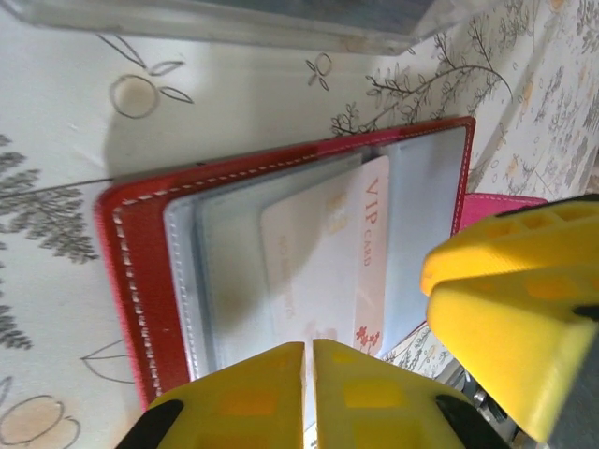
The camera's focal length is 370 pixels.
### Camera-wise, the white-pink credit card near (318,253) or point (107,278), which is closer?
point (107,278)

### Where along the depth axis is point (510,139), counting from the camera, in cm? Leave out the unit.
22.6

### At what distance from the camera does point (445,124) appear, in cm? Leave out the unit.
15.5

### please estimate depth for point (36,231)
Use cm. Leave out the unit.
6.3

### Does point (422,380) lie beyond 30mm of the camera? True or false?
true

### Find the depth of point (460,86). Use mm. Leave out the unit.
159

